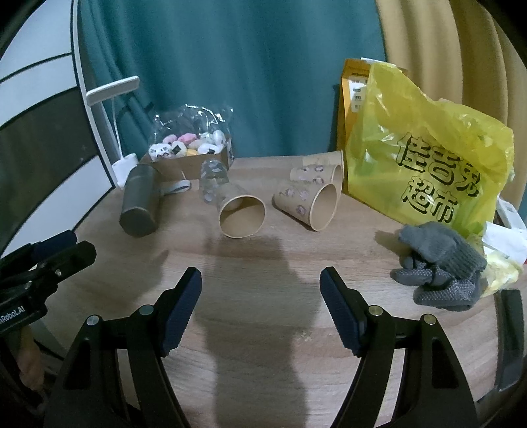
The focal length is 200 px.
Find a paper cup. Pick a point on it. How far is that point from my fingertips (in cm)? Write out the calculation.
Where the fingertips would meet: pixel (262, 271), depth ≈ 12.9 cm
Paper cup: pixel (312, 202), depth ≈ 26.4 cm
Forward = object depth - fingertip depth = 26.4 - 12.9 = 13.5 cm
Right of the fingertips ≈ 6.7 cm
Down from the fingertips ≈ -5.3 cm
Distance = sqrt(forward^2 + right^2 + down^2) = sqrt(13.5^2 + 6.7^2 + (-5.3)^2) = 16.0 cm
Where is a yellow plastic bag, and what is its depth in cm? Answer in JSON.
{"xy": [423, 159], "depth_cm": 23.7}
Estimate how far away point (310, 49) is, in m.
0.322
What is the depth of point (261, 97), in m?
0.451
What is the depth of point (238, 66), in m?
0.399
